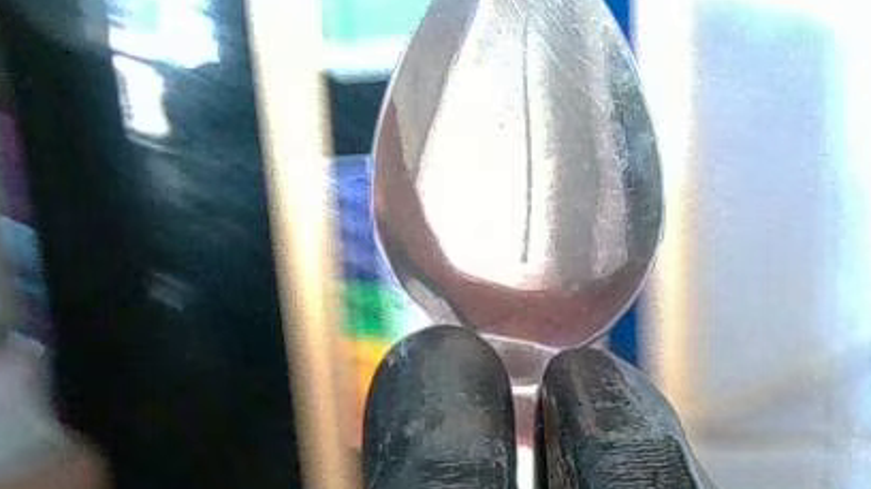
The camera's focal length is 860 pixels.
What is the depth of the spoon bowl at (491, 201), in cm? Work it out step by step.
Physical size ≈ 4.5 cm
Opposite edges: (415, 298), (622, 35)
Size in the image = sqrt((622 - 415)^2 + (298 - 35)^2) = 335 px
Depth = focal length * physical size / size in the image = 860 * 4.5 / 335 = 11.6 cm
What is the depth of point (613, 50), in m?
0.11
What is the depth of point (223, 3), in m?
0.28
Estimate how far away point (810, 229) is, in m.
0.43
